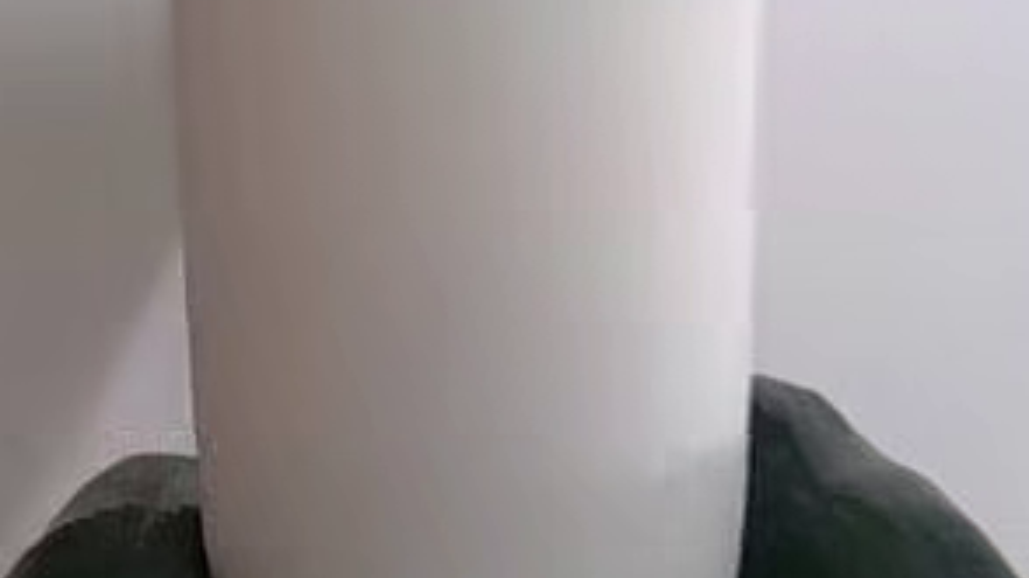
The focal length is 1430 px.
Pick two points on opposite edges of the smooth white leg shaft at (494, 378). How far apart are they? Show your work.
Actual size ~ 2.9 cm
Edge pixels: (197, 378), (747, 378)
Size in pixels = 747 - 197 = 550 px
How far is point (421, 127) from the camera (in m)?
0.068
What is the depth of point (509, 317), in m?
0.068
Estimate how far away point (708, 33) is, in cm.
6.9
